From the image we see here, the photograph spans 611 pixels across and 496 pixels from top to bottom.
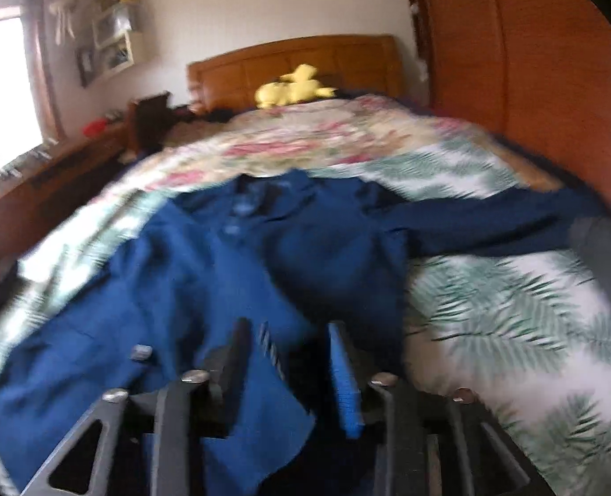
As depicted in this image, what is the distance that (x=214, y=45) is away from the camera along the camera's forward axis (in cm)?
147.7

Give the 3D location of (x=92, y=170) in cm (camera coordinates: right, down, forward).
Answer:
(-126.8, -48.0, 122.1)

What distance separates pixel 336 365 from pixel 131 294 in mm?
316

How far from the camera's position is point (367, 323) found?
0.233 metres

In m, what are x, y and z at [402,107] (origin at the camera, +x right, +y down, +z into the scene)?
(0.550, -0.784, 1.316)

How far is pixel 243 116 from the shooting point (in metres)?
1.435

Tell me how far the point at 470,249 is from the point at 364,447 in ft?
0.838

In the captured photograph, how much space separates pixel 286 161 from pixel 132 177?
2.247 ft

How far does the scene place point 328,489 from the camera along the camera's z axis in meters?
0.119

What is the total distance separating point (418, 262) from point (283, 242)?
17.2cm

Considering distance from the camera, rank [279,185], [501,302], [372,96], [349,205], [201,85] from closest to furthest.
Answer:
[501,302] < [349,205] < [279,185] < [372,96] < [201,85]

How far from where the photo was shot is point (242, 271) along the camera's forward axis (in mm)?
299

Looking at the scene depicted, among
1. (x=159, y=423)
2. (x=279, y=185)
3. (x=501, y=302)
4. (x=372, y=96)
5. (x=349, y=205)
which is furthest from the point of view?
(x=372, y=96)

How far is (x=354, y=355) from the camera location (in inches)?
3.35

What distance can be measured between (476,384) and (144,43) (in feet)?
8.131

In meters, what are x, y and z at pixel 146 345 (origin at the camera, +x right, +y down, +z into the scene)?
(-0.152, 0.094, 0.219)

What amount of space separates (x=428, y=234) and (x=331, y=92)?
4.536ft

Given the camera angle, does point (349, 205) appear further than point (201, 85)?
No

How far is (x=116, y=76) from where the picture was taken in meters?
1.517

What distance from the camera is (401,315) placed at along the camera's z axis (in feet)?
0.761

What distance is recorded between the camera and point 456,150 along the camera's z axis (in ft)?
1.695

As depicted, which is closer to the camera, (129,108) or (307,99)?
(129,108)
